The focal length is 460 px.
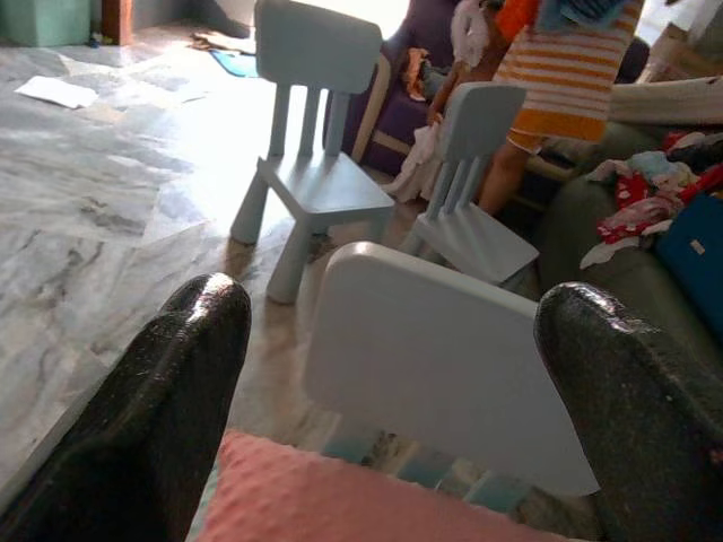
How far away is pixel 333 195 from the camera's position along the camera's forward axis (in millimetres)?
1155

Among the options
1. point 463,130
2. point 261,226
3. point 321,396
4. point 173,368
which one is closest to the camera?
point 173,368

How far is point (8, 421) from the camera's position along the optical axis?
2.634 ft

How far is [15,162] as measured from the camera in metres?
1.28

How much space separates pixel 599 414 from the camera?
0.08 meters

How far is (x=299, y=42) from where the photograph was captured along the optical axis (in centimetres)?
108.8

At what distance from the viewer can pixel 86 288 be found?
1.05m

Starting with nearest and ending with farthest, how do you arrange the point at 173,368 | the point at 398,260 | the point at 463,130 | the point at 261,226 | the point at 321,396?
the point at 173,368 < the point at 398,260 < the point at 321,396 < the point at 463,130 < the point at 261,226

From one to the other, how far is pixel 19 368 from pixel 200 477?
40.41 inches

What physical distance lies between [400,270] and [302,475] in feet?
0.71

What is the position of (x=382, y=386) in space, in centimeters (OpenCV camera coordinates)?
(1.4, 11.2, 44.3)

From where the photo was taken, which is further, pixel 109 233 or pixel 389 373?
pixel 109 233

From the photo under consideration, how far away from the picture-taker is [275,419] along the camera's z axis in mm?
958

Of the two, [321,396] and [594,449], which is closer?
[594,449]

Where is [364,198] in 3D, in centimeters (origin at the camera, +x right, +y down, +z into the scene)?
(-0.8, -18.6, 119.9)

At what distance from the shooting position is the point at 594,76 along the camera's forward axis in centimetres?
129.9

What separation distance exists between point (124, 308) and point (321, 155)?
643 mm

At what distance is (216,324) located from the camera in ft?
0.27

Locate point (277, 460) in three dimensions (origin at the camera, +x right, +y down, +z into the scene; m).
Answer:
(-0.086, 0.182, 0.439)

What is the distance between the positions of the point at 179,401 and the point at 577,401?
7.1 cm

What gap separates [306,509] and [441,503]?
133 millimetres

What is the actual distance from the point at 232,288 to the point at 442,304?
311mm

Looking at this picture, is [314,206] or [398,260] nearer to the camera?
[398,260]
